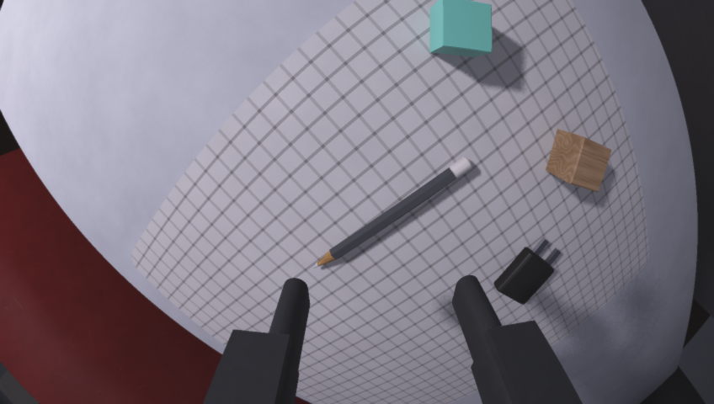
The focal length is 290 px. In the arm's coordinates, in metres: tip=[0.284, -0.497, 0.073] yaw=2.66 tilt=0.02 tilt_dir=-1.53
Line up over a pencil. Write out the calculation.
Pencil: at (397, 210)
Spot straight below the gripper: (375, 224)
Gap right in the image ≈ 0.015 m
Gap up in the image ≈ 0.011 m
Image right, in the arm's axes = (cos(yaw), sin(yaw)) = (cos(2.66), sin(2.66)) = (-0.886, 0.463)
Image up, in the arm's axes = (-sin(yaw), cos(yaw)) = (-0.463, -0.886)
Move = gap right * image right + gap up * image up = 0.015 * (-0.886, 0.463) + 0.011 * (-0.463, -0.886) = (-0.018, -0.003) m
Target = tip + move = (0.284, -0.497) + (-0.018, -0.003) = (0.266, -0.500) m
Length of the move = sqrt((-0.018)^2 + (-0.003)^2) = 0.018 m
Lined up before moving (within 0.02 m)? 0.018 < 0.02, so yes
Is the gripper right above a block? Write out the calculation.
Block: at (460, 28)
Spot straight below the gripper: (375, 224)
Gap right in the image ≈ 0.044 m
Gap up in the image ≈ 0.127 m
Image right, in the arm's axes = (cos(yaw), sin(yaw)) = (cos(2.66), sin(2.66)) = (-0.886, 0.463)
Image up, in the arm's axes = (-sin(yaw), cos(yaw)) = (-0.463, -0.886)
Move = gap right * image right + gap up * image up = 0.044 * (-0.886, 0.463) + 0.127 * (-0.463, -0.886) = (-0.098, -0.092) m
Target = tip + move = (0.284, -0.497) + (-0.098, -0.092) = (0.186, -0.589) m
Length of the move = sqrt((-0.098)^2 + (-0.092)^2) = 0.134 m
Lined up (within 0.02 m)? 0.134 >= 0.02, so no
